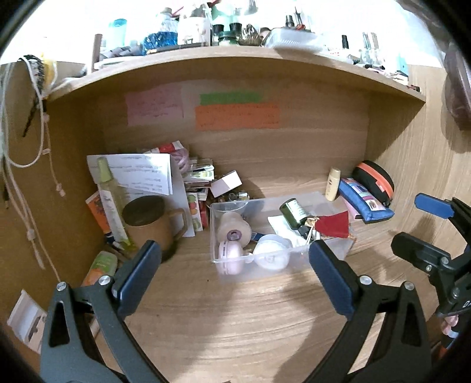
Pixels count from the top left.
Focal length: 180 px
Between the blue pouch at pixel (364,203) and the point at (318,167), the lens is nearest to the blue pouch at pixel (364,203).
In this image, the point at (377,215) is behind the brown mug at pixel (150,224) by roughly 2.5 in.
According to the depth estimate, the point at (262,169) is 18.3 in from the camera.
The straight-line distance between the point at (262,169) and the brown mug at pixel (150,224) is 12.0 in.
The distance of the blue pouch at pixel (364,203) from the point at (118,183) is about 21.5 in.
